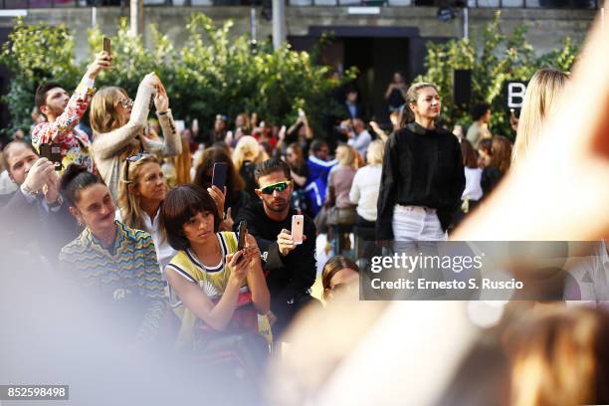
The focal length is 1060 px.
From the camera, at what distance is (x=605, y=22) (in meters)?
3.89

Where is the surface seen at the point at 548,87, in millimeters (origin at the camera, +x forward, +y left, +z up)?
(4363, -1004, 477)

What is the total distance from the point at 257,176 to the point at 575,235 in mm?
2302

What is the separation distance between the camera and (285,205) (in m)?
5.33

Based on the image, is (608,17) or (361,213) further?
(361,213)

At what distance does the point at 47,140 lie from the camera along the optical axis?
231 inches

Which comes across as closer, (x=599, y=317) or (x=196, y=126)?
(x=599, y=317)

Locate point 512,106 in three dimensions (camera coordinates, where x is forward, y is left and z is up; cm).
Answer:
(838, -165, 76)

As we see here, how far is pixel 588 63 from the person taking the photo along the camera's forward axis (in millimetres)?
3842

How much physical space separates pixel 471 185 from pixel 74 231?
515 centimetres

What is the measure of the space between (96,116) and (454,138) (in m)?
2.09

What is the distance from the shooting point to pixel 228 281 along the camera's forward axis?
446 cm

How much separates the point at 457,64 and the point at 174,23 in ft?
26.1

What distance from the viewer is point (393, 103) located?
69.5 feet

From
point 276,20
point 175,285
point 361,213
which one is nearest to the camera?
point 175,285

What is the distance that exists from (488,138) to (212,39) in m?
11.0

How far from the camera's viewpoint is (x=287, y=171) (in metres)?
5.55

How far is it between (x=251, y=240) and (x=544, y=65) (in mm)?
16526

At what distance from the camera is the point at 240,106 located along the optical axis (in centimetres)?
1939

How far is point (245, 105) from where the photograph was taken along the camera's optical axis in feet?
63.0

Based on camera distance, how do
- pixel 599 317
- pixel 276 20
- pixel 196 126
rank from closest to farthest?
1. pixel 599 317
2. pixel 196 126
3. pixel 276 20

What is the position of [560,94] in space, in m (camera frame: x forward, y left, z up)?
(4.30, -1.04, 0.44)

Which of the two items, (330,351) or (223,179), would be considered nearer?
(330,351)
